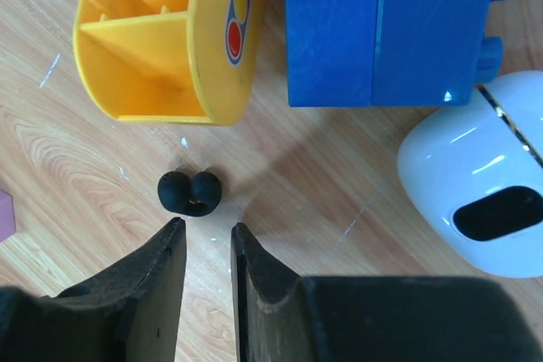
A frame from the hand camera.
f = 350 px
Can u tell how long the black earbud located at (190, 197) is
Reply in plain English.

In real life, the black earbud located at (190, 197) is about 2.7 centimetres long.

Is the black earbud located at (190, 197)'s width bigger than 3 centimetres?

nope

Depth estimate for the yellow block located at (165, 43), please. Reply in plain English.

The yellow block located at (165, 43) has a depth from the camera of 7.7 centimetres.

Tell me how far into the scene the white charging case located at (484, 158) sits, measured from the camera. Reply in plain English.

The camera depth at the white charging case located at (484, 158) is 8.3 centimetres.

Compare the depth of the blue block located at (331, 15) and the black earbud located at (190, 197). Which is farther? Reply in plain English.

Seen from the camera, of the blue block located at (331, 15) and the black earbud located at (190, 197) the further one is the black earbud.

